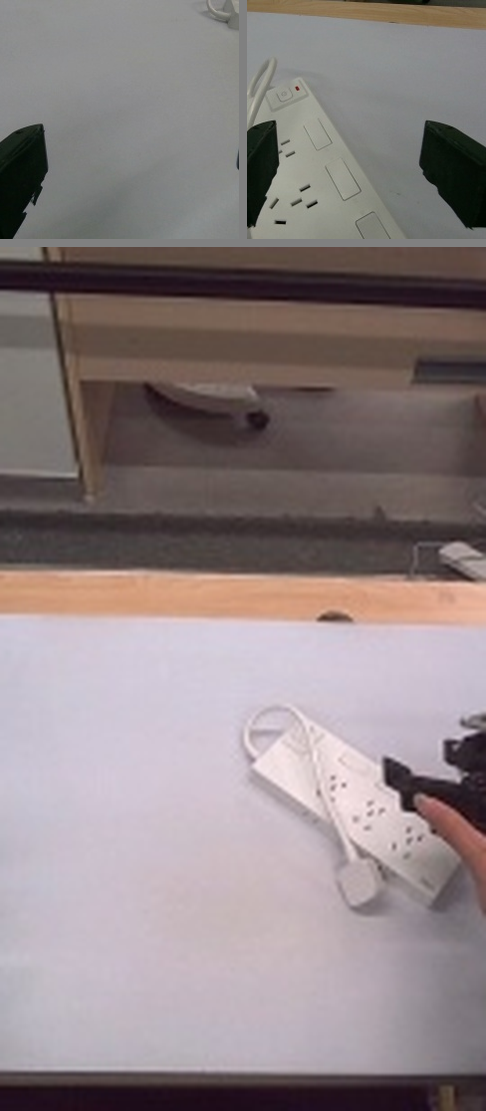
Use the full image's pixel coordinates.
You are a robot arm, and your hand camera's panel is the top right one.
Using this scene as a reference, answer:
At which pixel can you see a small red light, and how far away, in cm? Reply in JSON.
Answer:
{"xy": [297, 89], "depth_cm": 20.4}

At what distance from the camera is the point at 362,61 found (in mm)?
268

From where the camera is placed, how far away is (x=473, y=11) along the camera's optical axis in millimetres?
362

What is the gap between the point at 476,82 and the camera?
0.790ft

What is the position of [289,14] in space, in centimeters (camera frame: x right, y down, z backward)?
(-13.1, -18.0, -35.2)

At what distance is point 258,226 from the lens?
131 mm

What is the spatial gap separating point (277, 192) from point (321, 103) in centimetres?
11.0

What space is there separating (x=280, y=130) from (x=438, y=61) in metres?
0.192

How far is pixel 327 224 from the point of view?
13.3 cm

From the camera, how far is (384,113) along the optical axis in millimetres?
218

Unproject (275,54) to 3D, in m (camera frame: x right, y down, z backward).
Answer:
(-0.126, -0.091, -0.284)

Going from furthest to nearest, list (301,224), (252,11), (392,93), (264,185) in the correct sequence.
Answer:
(252,11)
(392,93)
(301,224)
(264,185)

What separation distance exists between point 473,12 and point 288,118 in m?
0.333

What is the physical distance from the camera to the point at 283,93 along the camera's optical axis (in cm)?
20.0

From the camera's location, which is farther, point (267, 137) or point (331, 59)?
point (331, 59)

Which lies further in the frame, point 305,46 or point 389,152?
point 305,46

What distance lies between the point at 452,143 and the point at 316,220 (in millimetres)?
98

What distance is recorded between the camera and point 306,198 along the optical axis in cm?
14.2
